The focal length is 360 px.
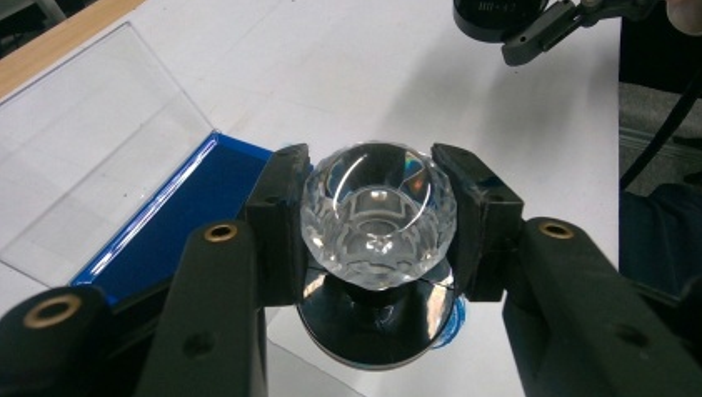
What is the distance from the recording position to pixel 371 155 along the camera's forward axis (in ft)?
0.32

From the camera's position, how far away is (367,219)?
88 millimetres

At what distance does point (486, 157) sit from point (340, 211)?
202 millimetres

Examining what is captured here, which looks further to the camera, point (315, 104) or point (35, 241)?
point (315, 104)

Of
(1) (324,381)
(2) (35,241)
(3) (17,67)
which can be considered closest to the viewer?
(1) (324,381)

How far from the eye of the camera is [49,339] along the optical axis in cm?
5.2

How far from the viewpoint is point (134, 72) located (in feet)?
0.71

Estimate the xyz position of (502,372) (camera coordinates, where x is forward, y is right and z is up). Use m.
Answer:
(0.180, 0.076, -0.088)

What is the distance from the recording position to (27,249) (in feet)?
0.76

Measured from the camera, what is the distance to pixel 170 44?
0.36 metres

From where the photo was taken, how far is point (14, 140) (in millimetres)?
176

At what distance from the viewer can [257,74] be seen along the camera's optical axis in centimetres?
32.7

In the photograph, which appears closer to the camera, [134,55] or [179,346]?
[179,346]

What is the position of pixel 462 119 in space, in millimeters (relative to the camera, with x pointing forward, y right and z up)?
(286, 88, 63)

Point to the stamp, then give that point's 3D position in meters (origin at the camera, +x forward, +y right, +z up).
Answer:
[377, 216], at (0.088, 0.006, -0.004)

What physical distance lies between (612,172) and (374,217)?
0.24 meters

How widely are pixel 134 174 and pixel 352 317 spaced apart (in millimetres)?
230

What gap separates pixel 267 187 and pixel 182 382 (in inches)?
1.86
